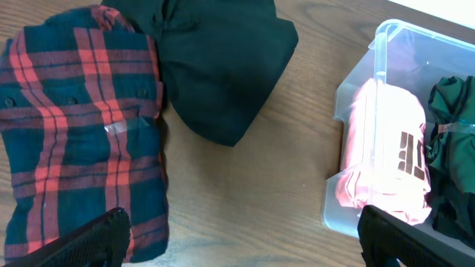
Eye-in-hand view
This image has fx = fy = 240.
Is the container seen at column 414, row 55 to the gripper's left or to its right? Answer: right
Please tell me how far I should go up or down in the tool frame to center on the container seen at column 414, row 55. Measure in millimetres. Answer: up: 26 millimetres
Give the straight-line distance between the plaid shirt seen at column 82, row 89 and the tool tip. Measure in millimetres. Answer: 261 millimetres
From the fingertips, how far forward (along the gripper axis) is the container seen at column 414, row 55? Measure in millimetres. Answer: 261 millimetres
